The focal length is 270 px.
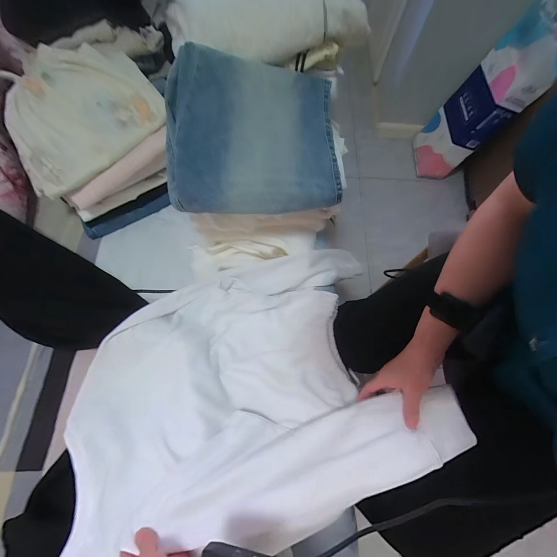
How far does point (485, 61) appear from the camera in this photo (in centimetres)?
93.2

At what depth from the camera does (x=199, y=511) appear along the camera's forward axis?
36.4 cm

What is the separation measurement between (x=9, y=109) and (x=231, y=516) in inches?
30.86

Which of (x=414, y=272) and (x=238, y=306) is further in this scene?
(x=238, y=306)

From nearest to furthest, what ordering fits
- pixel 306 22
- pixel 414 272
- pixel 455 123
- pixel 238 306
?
pixel 306 22
pixel 414 272
pixel 238 306
pixel 455 123

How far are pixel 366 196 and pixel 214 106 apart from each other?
0.93 m

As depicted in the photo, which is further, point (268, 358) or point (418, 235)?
point (418, 235)

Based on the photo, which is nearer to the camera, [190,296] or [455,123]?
[190,296]

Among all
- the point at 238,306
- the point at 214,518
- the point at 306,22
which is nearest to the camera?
the point at 214,518

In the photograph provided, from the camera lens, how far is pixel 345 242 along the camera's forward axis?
41.23 inches

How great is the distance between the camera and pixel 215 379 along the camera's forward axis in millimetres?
506

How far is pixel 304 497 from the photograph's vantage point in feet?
1.22

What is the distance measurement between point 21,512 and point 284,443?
43.0cm

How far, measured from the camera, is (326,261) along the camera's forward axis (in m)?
0.58

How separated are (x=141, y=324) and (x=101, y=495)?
0.874 feet

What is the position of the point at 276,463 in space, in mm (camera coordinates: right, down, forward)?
(-3, 270, 399)

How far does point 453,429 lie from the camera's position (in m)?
0.38

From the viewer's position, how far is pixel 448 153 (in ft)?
3.58

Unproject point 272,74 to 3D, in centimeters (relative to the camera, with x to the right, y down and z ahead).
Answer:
(-0.9, -33.9, 45.4)

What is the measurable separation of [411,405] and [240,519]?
27.3cm

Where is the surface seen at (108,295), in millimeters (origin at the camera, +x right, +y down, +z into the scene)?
(-345, 35, 556)

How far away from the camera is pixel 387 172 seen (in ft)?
4.24

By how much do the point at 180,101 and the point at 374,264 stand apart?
850 mm
